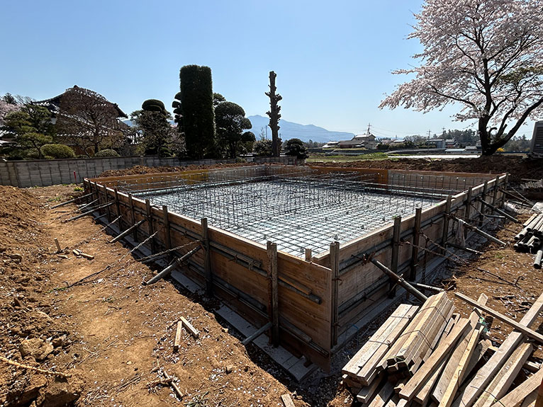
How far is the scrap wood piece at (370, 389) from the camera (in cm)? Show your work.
Opposite edges: (384, 375), (358, 402)
Real size ≈ 36.0 cm
Apparent size = √((384 − 358)² + (402 − 375)²) = 37 px
Focal length ≈ 260 px
Distance from the camera = focal length × real size ÷ apparent size = 260 × 36.0 ÷ 37 = 253.0 cm
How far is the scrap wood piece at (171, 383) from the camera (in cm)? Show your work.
Opposite edges: (163, 370), (182, 398)
Real size ≈ 36.4 cm
Apparent size = √((182 − 163)² + (398 − 370)²) = 34 px
Distance from the camera = focal length × real size ÷ apparent size = 260 × 36.4 ÷ 34 = 278.4 cm
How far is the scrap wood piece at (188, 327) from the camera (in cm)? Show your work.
Opposite edges: (179, 317), (198, 336)
Real size ≈ 38.6 cm
Apparent size = √((198 − 179)² + (336 − 317)²) = 27 px
Distance from the camera = focal length × real size ÷ apparent size = 260 × 38.6 ÷ 27 = 371.7 cm
